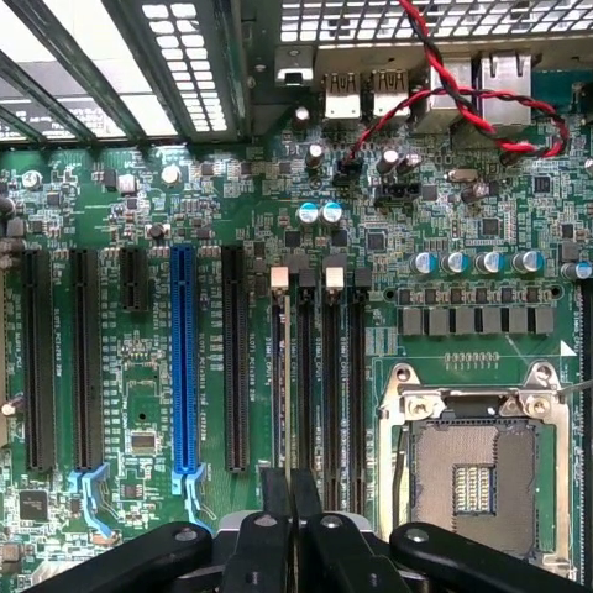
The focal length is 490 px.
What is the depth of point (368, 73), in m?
0.180
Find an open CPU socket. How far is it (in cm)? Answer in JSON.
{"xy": [475, 477], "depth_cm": 19.6}
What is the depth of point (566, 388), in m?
0.186
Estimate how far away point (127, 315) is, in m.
0.203
